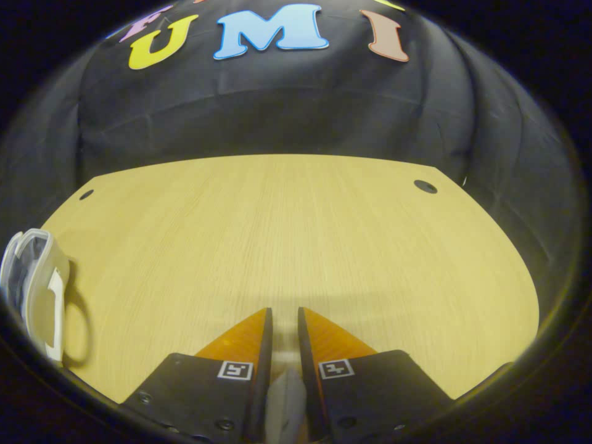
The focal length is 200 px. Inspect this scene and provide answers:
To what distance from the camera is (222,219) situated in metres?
0.247

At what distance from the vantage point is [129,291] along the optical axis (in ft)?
0.482

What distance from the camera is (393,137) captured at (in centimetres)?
53.2

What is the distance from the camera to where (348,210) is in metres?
0.268

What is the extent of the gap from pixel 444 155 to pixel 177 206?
0.804 meters

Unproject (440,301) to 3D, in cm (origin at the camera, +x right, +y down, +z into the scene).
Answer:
(15.6, 9.4, 15.3)

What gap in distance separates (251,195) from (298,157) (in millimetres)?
177

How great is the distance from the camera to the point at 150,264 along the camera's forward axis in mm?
180

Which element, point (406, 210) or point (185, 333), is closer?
point (185, 333)

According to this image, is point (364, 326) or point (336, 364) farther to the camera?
point (364, 326)

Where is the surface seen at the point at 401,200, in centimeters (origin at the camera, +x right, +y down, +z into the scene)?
(17.4, -4.1, 29.4)

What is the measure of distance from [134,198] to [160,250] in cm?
19.0

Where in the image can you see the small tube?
(287,394)

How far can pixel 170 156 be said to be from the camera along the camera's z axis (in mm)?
554

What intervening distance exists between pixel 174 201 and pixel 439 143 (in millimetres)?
787

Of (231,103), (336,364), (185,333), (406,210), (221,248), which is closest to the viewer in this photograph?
(336,364)

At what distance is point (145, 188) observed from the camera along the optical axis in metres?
0.309

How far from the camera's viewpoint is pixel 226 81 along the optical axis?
425 mm
